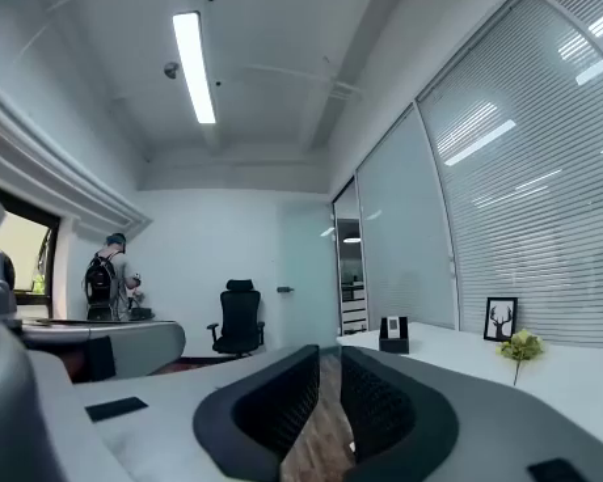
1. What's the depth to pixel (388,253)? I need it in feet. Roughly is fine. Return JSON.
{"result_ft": 5}
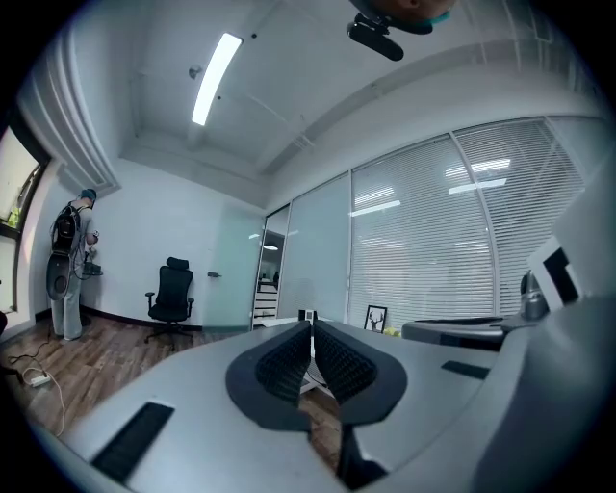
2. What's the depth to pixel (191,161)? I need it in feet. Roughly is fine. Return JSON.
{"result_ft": 7}
